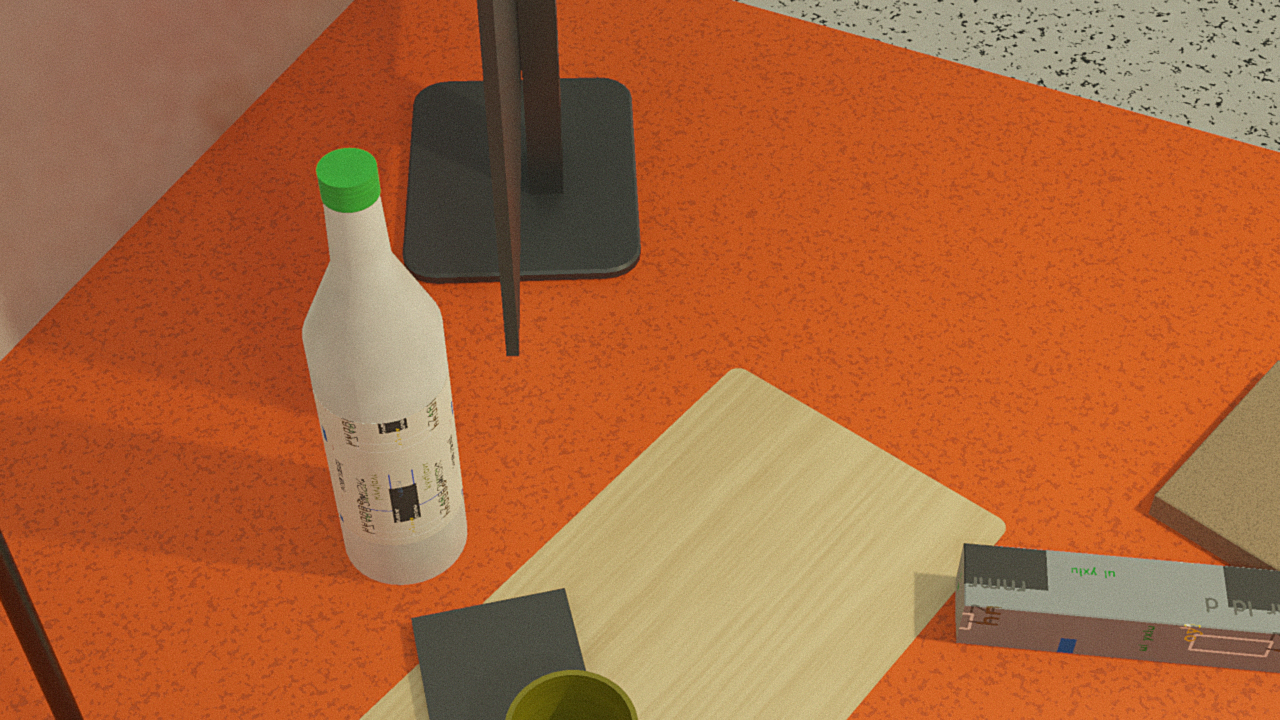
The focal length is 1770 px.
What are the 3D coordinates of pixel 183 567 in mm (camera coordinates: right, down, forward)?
(-280, 127, 1082)

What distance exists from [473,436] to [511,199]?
0.651ft

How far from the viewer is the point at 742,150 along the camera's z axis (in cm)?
134.7

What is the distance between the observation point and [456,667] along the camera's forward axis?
1024mm

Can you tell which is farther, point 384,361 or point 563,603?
point 563,603

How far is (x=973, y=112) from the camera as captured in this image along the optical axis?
4.519 feet

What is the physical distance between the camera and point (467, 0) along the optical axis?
147.8cm

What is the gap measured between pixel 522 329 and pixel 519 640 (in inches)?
10.26

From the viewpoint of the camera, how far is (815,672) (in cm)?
103.0

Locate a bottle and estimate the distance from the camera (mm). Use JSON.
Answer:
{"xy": [382, 389], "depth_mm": 944}

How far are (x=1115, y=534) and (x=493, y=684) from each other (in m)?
0.396

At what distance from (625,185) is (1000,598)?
1.471ft

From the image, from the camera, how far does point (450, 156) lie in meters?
1.327

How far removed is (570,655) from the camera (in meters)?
1.029

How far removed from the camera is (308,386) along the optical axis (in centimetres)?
118.3

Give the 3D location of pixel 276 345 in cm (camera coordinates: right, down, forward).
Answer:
(-24.9, -1.0, 120.9)

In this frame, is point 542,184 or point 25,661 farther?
point 542,184

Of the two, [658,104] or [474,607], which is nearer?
[474,607]
